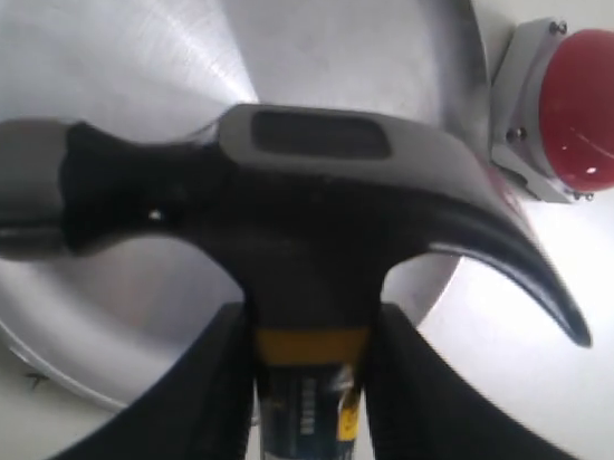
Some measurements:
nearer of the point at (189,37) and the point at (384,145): the point at (384,145)
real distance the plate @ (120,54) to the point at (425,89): 149 mm
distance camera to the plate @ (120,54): 199 mm
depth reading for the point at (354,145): 89 mm
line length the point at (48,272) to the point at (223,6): 121 mm
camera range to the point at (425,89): 274 mm
